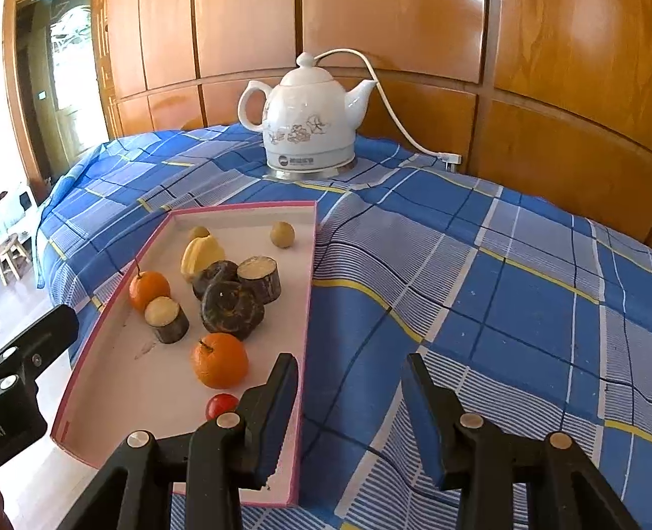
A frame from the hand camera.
the point at 581,101 depth (from camera) (m):
0.310
nearest pick (the point at 163,165, the point at 263,360):
point at 263,360
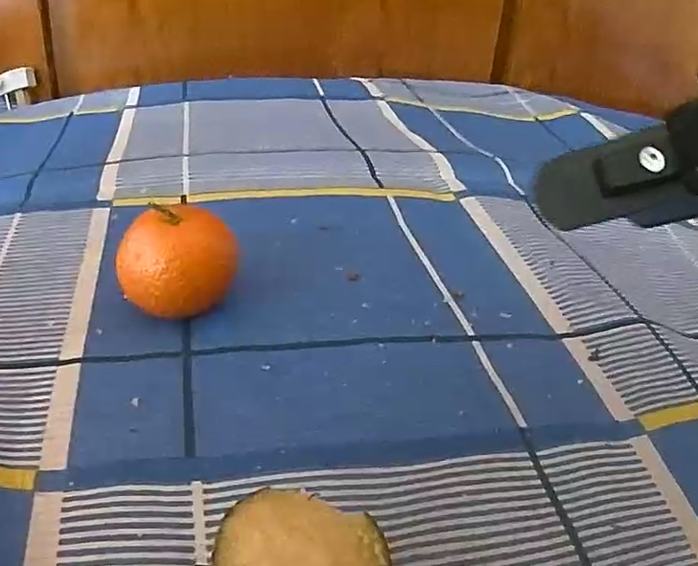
the point at 474,427 depth (from camera) (m):
0.162
nearest pick (the point at 585,57, the point at 405,406):
point at 405,406
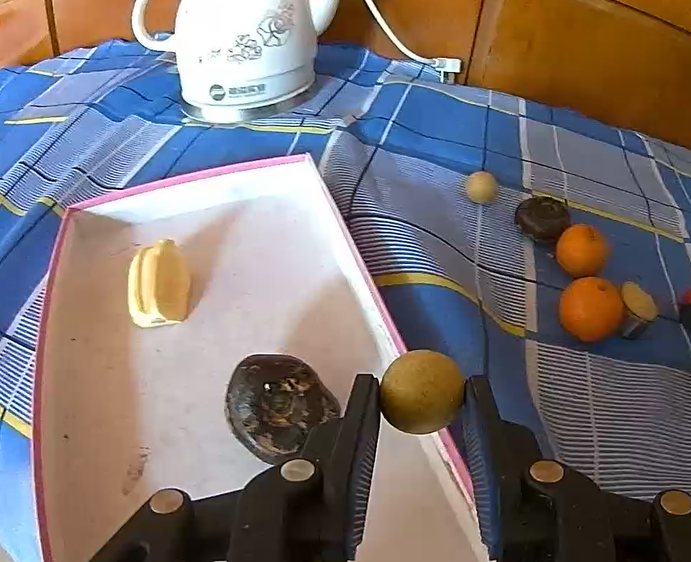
the point at 153,258 depth (from camera) (m):
0.230
nearest pick (the point at 633,81, the point at 503,529):
point at 503,529
